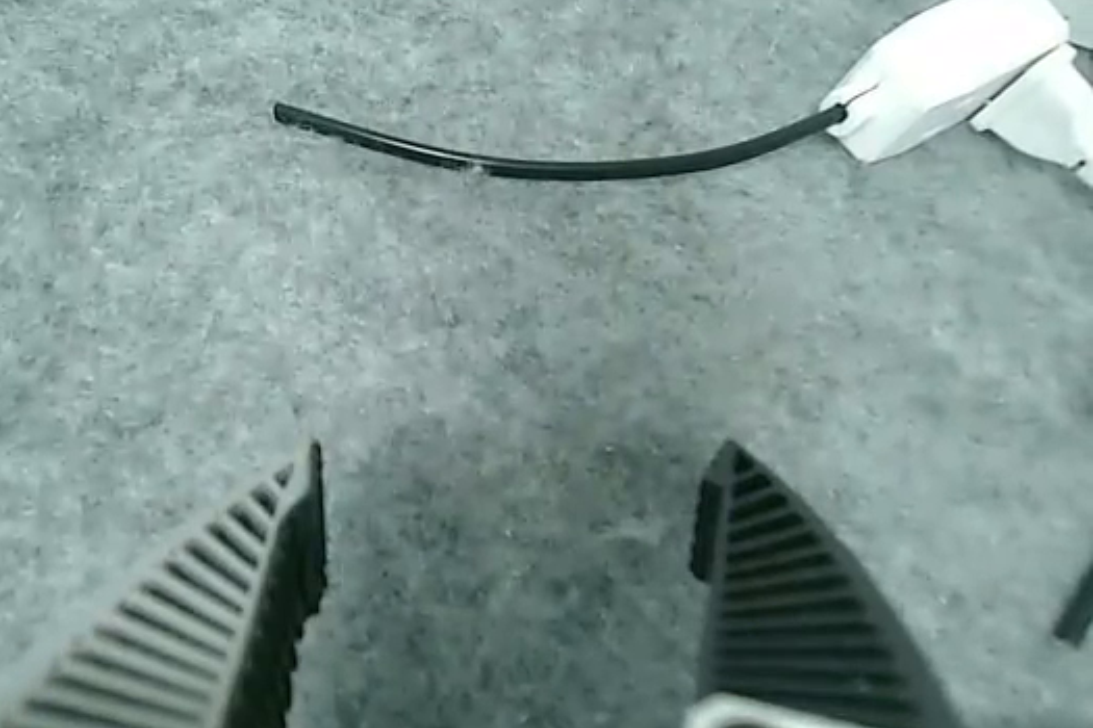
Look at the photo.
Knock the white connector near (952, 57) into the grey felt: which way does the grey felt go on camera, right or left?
left
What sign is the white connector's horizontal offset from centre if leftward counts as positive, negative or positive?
negative
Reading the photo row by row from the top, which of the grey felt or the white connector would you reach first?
the white connector
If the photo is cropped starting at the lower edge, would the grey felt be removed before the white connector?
yes
